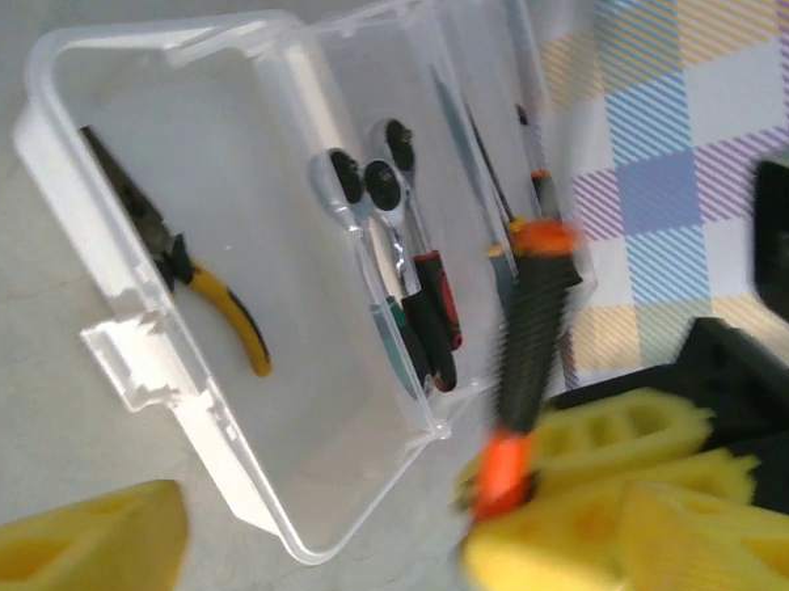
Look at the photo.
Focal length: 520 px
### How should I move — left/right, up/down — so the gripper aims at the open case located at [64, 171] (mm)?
Jog 135 mm to the left and 34 mm up.

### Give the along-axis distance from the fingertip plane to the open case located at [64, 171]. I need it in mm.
That'd be 142 mm.

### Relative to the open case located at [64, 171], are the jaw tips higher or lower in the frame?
The jaw tips are lower in the frame.

